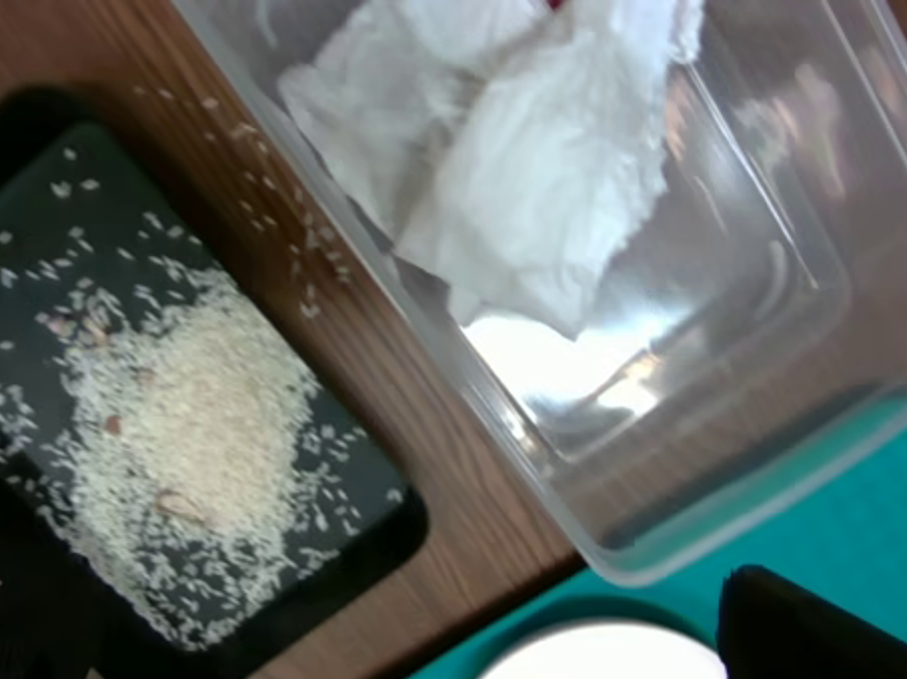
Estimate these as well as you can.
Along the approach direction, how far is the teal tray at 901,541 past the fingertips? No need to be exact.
~22 centimetres
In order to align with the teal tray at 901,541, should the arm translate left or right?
right
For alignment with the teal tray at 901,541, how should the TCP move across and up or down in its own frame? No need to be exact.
28 centimetres right and 18 centimetres down
